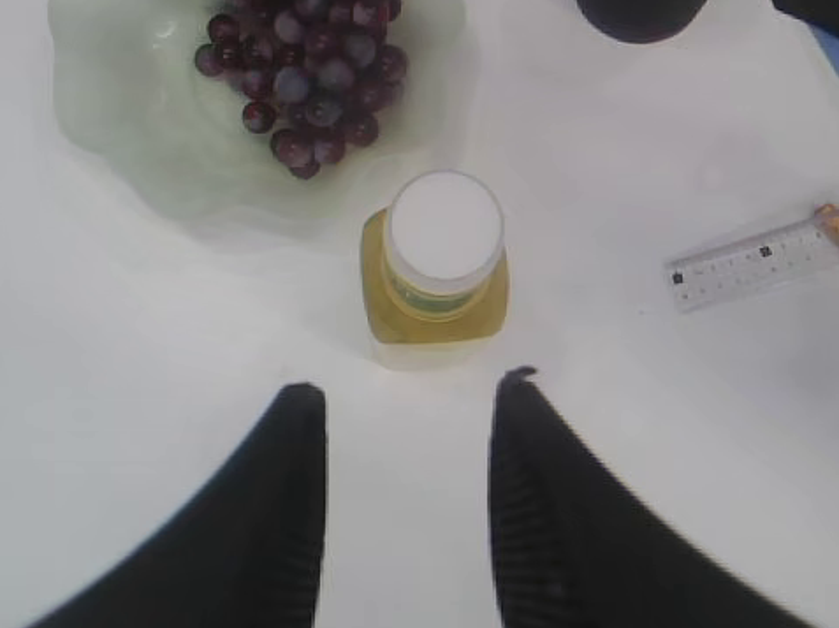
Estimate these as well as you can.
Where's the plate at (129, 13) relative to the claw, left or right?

left

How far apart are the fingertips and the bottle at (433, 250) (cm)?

16.0 centimeters

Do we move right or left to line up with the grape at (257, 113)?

left

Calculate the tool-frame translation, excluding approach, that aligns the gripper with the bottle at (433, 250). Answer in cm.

1.0 centimeters right; 3.7 centimeters down

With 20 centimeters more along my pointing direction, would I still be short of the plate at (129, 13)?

yes

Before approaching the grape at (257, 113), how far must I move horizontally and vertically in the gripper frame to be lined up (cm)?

7.9 centimeters left; 4.4 centimeters down

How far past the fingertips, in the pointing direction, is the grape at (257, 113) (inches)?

14.2 inches

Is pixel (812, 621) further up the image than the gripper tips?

no

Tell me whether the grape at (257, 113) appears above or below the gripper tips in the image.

above

